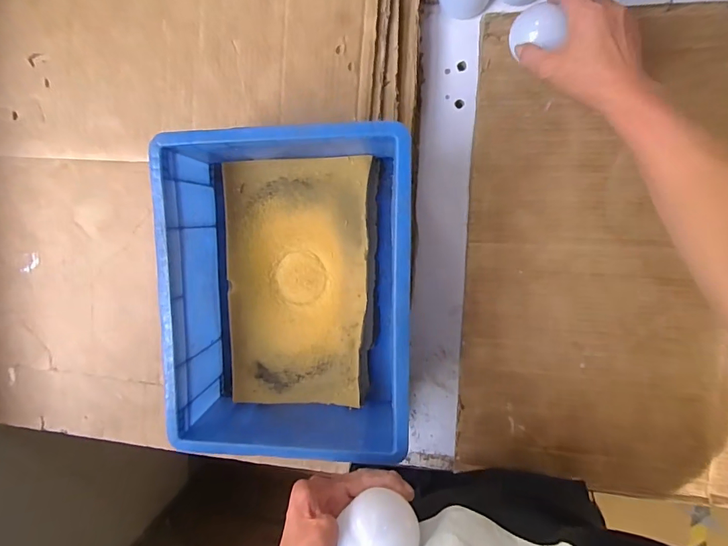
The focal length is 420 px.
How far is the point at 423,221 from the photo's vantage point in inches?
22.63

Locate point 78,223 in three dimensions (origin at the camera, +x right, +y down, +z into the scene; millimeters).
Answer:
(-410, -70, 564)

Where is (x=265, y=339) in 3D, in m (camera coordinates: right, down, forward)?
(-0.125, 0.083, 0.512)

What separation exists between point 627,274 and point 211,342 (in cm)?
53.4

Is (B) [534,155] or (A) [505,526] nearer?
(A) [505,526]

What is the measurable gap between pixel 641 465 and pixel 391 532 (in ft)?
1.349

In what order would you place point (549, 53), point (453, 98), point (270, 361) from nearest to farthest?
1. point (549, 53)
2. point (270, 361)
3. point (453, 98)

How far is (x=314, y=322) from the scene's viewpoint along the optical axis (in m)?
0.512

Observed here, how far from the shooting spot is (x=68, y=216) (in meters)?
0.560

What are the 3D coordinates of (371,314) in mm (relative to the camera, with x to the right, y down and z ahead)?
(7, 51, 515)

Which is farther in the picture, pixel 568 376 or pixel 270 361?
pixel 568 376

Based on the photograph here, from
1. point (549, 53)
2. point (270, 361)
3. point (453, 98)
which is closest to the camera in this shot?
point (549, 53)

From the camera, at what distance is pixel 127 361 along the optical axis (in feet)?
1.871

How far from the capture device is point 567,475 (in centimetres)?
58.6

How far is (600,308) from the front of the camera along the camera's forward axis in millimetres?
567

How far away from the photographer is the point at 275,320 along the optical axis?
0.513 meters

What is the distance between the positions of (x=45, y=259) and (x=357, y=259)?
0.467 metres

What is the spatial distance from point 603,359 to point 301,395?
39.6 cm

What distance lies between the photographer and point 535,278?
0.572 m

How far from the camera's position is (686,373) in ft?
1.838

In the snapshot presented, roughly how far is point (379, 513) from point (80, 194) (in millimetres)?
552

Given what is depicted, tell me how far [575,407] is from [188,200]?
1.823 ft

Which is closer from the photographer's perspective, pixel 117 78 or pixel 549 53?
pixel 549 53
